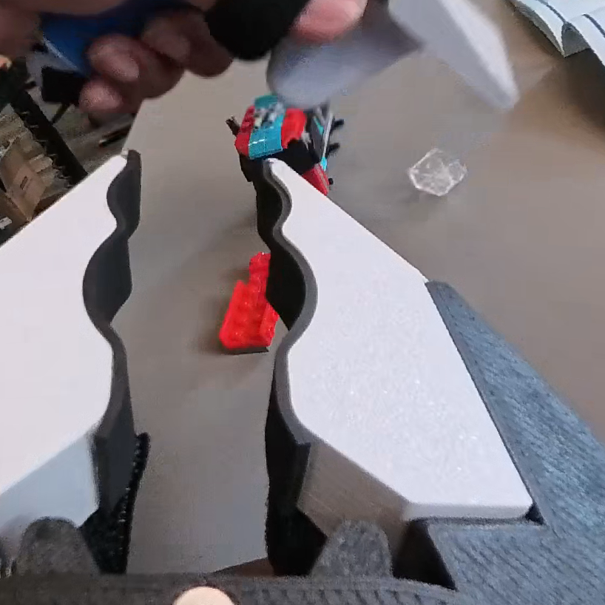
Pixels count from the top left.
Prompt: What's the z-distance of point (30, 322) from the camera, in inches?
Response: Approx. 3.2 inches.

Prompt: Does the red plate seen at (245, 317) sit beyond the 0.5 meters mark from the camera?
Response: No.

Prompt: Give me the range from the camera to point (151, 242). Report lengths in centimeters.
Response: Approx. 33.1 centimeters.

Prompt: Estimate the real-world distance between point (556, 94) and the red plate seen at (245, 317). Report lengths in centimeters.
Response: Approx. 17.3 centimeters.

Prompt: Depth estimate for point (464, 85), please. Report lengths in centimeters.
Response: Approx. 31.4 centimeters.

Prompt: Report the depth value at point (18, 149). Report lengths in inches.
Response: Approx. 105.2 inches.

